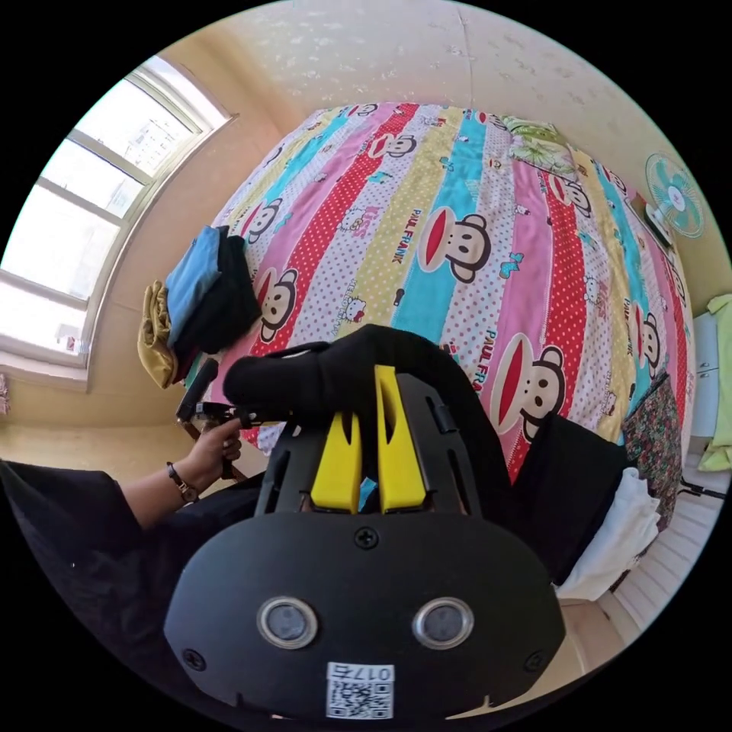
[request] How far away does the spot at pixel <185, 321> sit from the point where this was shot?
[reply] Maybe 0.434 m.
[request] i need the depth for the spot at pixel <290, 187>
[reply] That's 0.573 m.
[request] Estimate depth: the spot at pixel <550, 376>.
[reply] Looks like 0.324 m.
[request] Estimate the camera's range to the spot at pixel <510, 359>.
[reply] 0.353 m or so.
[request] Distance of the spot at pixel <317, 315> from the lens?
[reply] It's 0.463 m away.
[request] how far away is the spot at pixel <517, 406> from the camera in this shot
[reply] Estimated at 0.337 m.
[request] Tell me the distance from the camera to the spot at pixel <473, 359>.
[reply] Approximately 0.376 m.
